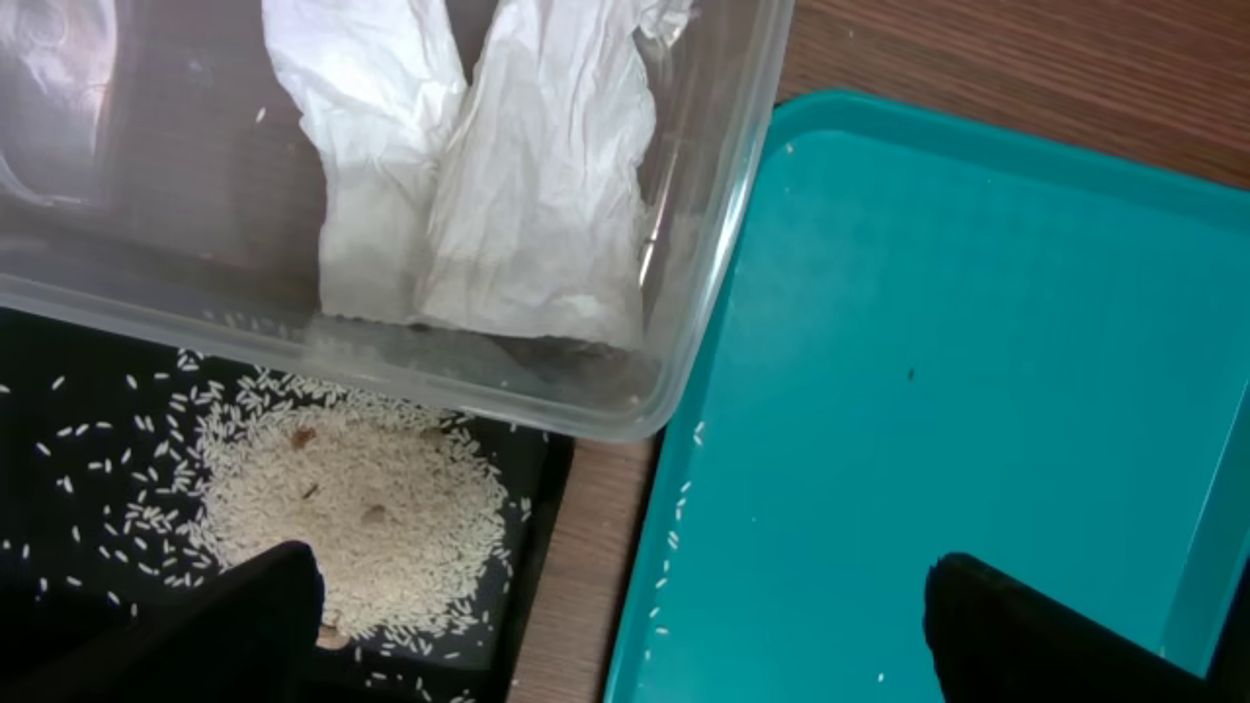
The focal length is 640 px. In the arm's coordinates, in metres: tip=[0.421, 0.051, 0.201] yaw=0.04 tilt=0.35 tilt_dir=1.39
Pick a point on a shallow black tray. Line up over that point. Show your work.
Shallow black tray: pixel (49, 350)
Spot straight below the gripper: (597, 424)
Gap right in the image: about -0.239 m
Gap up in the image: about 0.013 m
Image right, in the arm's axes = (cos(yaw), sin(yaw)) = (cos(0.04), sin(0.04)) = (0.999, 0.040)
Image up, in the arm's axes = (-sin(yaw), cos(yaw)) = (-0.040, 0.999)
Move = gap right * image right + gap up * image up = -0.239 * (0.999, 0.040) + 0.013 * (-0.040, 0.999) = (-0.239, 0.003) m
Target = tip + move = (0.421, 0.051) + (-0.239, 0.003) = (0.182, 0.054) m
Distance to move = sqrt((-0.239)^2 + 0.003^2) = 0.239 m
Lined up before the move (within 0.02 m)? 0.239 >= 0.02, so no
